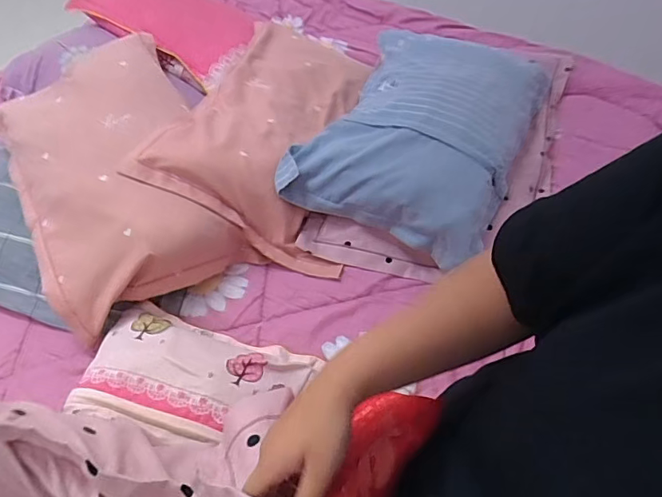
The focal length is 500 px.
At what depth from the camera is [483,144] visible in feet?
3.100

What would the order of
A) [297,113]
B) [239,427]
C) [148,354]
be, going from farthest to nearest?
1. [297,113]
2. [148,354]
3. [239,427]

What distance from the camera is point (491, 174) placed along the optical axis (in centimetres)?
93.3

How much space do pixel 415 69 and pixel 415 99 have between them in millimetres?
115

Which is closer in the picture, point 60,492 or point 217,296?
point 60,492

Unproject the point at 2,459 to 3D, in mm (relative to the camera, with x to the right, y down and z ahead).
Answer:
(-260, 167, 392)

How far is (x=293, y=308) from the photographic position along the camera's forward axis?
957mm

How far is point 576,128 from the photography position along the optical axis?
1129 mm

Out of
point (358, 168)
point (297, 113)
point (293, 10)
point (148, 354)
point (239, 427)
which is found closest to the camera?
point (239, 427)

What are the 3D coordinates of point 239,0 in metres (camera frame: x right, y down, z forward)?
(-0.289, -0.780, 1.558)

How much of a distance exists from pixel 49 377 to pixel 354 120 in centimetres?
75.4

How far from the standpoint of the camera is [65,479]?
1.297 ft

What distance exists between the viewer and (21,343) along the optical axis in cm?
94.3

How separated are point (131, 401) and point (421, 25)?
1170 mm

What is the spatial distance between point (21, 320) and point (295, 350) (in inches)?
21.44

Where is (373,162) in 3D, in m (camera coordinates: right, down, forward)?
(0.079, -0.161, 0.927)

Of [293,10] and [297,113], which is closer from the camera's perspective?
[297,113]

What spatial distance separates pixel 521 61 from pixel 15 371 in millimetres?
1243

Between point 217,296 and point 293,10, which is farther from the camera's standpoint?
point 293,10

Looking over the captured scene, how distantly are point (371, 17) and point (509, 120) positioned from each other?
646 millimetres

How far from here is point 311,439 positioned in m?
0.374

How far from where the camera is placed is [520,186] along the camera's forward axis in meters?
1.018

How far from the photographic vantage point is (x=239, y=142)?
0.979 metres
